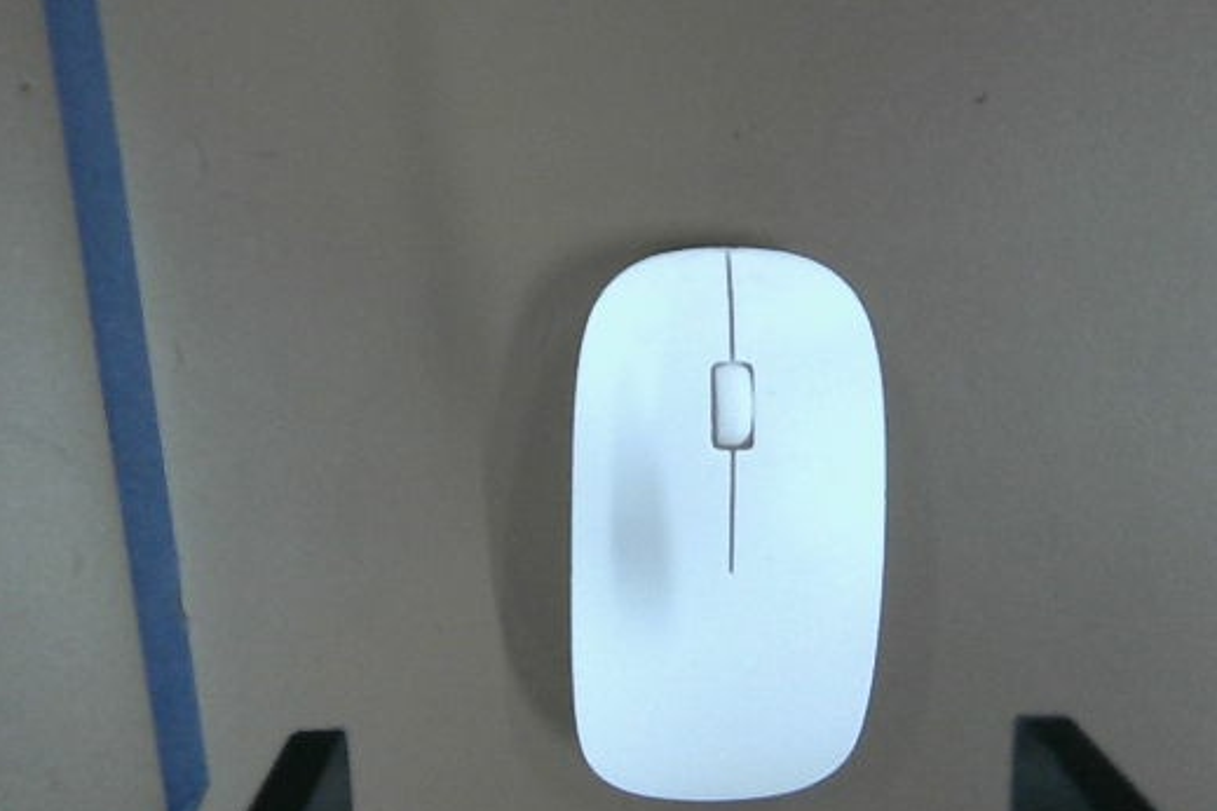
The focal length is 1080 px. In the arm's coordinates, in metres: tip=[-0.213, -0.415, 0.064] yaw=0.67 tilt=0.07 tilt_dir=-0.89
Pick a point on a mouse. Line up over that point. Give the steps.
Mouse: pixel (725, 566)
Where the gripper would land: (658, 622)
Error right in the picture ≈ 0.014 m
Error up in the picture ≈ 0.011 m
Picture right, in the arm's axes = (cos(yaw), sin(yaw)) = (cos(0.67), sin(0.67)) = (0.784, 0.621)
Picture up, in the arm's axes = (-sin(yaw), cos(yaw)) = (-0.621, 0.784)
Move = error right × picture right + error up × picture up = 0.014 × (0.784, 0.621) + 0.011 × (-0.621, 0.784) = (0.004, 0.017) m
Goal = tip + move = (-0.213, -0.415) + (0.004, 0.017) = (-0.209, -0.398) m
Length of the move = √(0.004² + 0.017²) = 0.017 m
Lined up before the move (within 0.02 m)? 0.017 < 0.02, so yes
